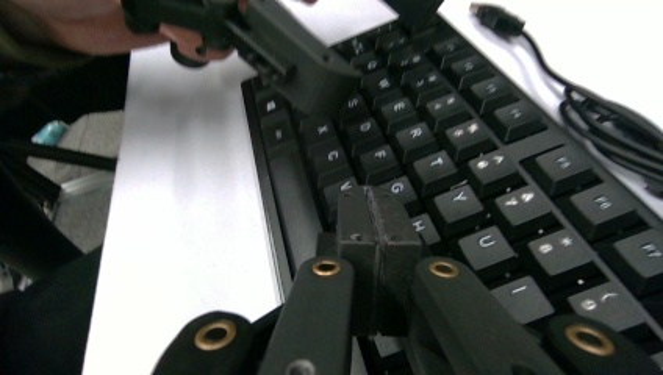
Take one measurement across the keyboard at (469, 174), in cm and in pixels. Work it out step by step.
True size ≈ 16.8 cm
Edges: (251, 131), (651, 211)
Size in the image = √((651 − 251)² + (211 − 131)²) = 408 px
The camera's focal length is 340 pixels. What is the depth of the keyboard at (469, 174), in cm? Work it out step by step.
Depth = focal length × true size / size in the image = 340 × 16.8 / 408 = 14.0 cm
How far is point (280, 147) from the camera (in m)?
0.167
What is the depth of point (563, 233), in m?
0.110
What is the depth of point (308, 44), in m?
0.096
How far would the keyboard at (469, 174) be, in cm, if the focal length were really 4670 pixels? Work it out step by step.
Depth = focal length × true size / size in the image = 4670 × 16.8 / 408 = 192.3 cm
